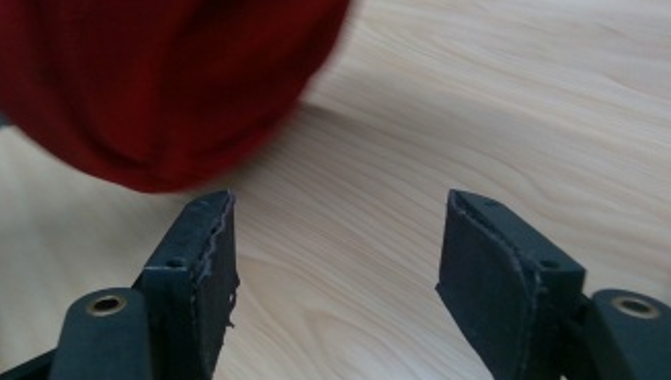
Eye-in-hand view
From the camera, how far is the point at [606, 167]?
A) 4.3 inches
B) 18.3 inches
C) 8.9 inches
C) 8.9 inches
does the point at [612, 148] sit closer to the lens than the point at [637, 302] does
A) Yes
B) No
B) No
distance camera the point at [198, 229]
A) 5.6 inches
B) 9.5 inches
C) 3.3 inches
C) 3.3 inches
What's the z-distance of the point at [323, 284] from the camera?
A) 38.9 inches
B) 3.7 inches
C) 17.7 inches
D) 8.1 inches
D) 8.1 inches
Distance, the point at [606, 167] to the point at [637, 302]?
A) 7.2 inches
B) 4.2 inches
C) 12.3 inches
A) 7.2 inches
